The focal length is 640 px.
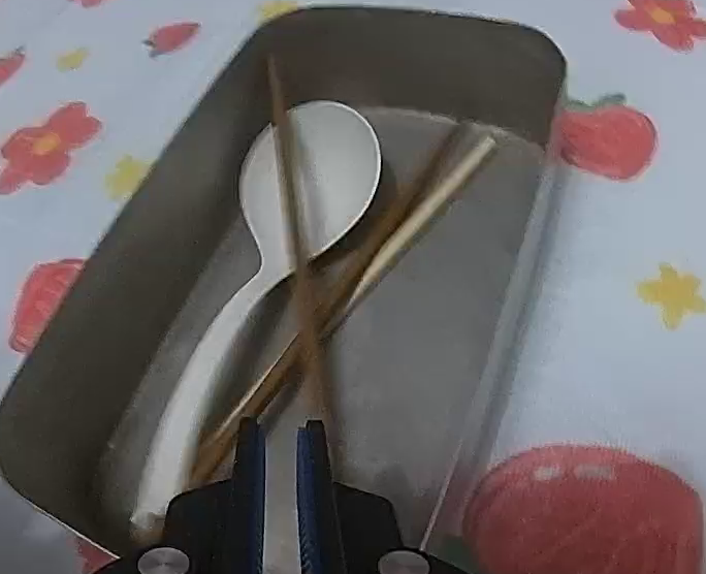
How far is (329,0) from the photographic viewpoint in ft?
1.114

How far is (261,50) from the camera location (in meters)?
0.240

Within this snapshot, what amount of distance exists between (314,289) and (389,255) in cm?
3.0

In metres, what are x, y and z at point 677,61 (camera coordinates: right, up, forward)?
(0.161, 0.108, 0.268)

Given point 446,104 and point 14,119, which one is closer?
point 446,104

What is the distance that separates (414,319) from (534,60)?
0.338ft

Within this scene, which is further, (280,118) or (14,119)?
(14,119)

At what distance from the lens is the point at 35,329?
0.241m

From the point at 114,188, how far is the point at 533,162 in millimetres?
187

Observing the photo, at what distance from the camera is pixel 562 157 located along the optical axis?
0.246 meters

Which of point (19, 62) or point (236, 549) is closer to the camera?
point (236, 549)

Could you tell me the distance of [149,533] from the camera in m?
0.183

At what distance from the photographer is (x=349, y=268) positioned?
0.743 feet

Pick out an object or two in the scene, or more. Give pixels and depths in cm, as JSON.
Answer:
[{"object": "white ladle spoon", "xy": [333, 177], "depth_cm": 22.6}, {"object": "metal tray", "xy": [499, 299], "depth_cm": 21.2}]

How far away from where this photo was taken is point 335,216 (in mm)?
221

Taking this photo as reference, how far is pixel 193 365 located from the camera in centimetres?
20.6

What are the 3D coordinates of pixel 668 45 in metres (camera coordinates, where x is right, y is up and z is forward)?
(0.162, 0.119, 0.276)

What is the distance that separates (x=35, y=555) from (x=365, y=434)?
0.121 metres
